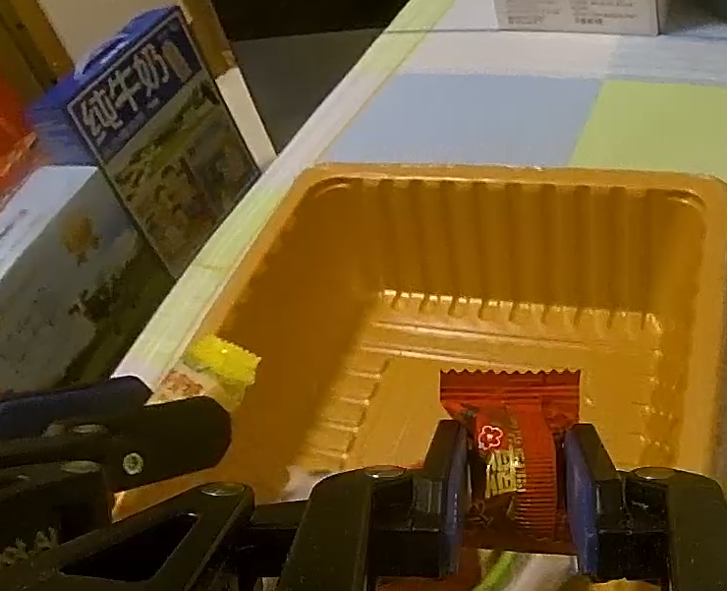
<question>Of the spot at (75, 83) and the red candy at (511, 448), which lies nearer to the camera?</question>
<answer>the red candy at (511, 448)</answer>
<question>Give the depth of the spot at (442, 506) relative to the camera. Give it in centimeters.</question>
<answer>9.8 cm</answer>
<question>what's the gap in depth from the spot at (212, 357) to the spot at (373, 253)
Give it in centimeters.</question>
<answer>17.6 cm</answer>
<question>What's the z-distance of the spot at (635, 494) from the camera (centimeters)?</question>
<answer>9.4 cm</answer>
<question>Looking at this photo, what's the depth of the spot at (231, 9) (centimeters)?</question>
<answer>94.1 cm</answer>
